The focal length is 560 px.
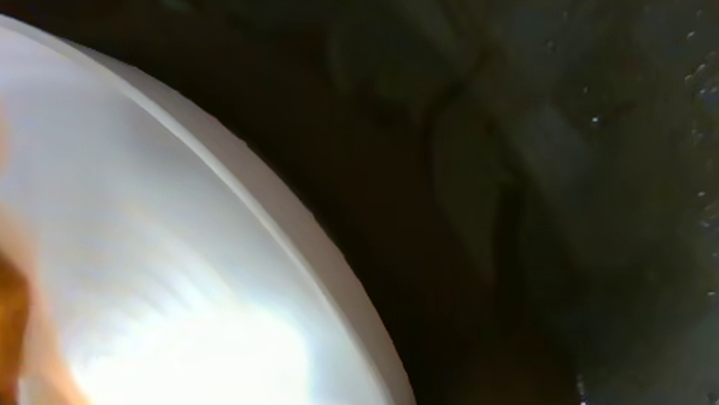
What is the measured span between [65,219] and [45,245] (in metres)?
0.014

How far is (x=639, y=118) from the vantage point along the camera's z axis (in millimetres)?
71

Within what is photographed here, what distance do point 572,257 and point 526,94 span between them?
0.083 feet

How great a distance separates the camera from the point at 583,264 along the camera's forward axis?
0.264 ft

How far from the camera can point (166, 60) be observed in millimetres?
112

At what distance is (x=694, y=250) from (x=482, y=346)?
0.037 metres

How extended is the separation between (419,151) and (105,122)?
0.069 meters

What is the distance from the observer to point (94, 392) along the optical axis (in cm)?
15.6

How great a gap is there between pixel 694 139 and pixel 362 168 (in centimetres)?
5.1

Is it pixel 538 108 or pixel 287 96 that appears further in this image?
pixel 287 96

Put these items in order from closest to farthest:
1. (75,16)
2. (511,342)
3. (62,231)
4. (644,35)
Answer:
1. (644,35)
2. (511,342)
3. (75,16)
4. (62,231)

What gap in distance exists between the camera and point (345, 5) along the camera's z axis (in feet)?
0.292

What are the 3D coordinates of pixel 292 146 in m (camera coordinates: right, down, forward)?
(-0.012, -0.010, 0.102)

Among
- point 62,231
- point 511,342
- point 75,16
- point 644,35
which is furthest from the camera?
point 62,231

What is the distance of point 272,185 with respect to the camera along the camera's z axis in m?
0.104

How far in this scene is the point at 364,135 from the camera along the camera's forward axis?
93mm

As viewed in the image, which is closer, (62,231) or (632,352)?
(632,352)

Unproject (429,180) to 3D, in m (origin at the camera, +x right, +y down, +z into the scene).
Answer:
(0.012, -0.004, 0.090)

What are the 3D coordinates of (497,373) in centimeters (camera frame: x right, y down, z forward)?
(2.3, 2.9, 9.1)

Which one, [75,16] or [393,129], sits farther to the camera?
[75,16]

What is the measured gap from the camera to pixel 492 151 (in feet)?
0.273

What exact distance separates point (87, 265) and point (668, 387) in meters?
0.130

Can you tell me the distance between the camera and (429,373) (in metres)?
0.099
